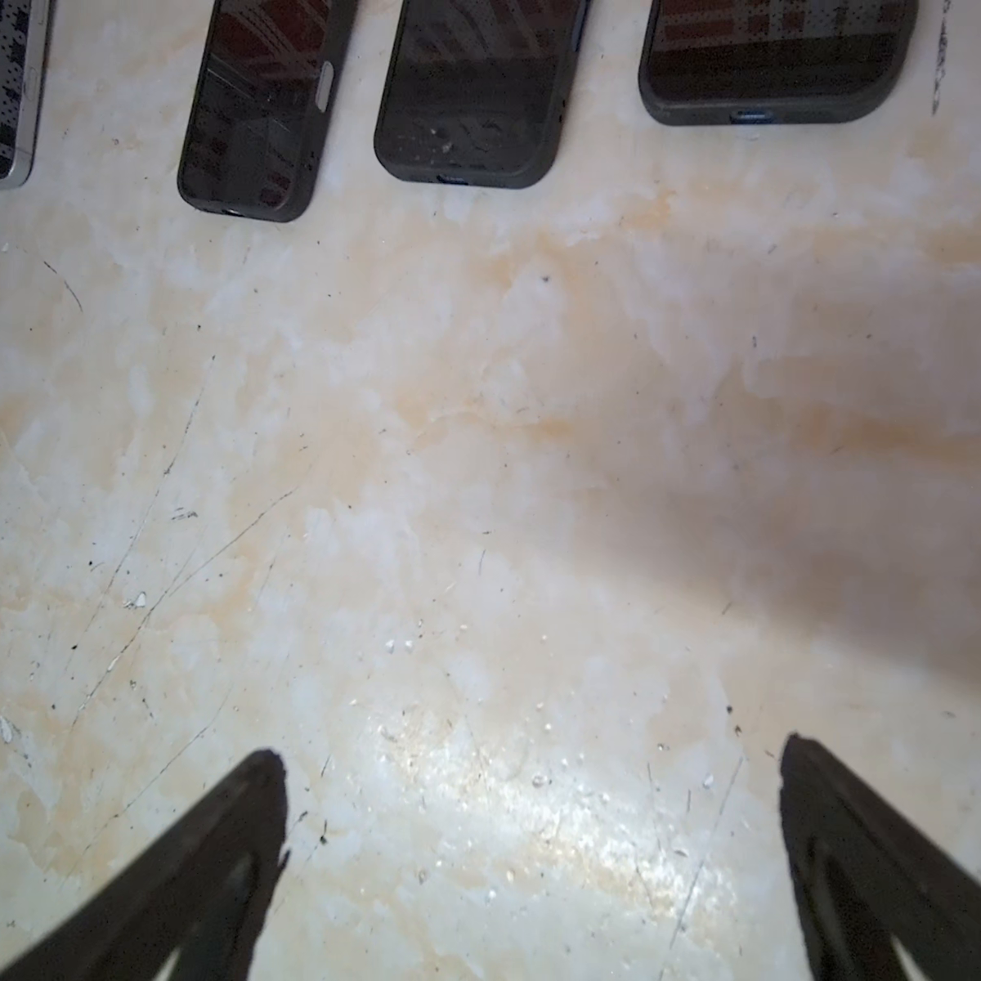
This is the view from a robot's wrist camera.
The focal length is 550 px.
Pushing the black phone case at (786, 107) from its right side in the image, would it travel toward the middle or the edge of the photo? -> the middle
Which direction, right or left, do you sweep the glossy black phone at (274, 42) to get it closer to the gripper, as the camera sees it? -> right
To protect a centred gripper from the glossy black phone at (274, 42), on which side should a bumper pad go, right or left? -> left
